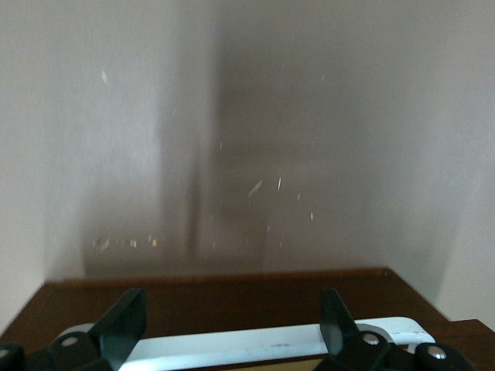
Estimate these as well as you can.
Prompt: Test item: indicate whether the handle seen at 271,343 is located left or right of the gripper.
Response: right

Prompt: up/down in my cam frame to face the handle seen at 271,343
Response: down

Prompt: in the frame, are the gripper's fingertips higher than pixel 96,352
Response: yes

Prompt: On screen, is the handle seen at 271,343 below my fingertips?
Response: yes

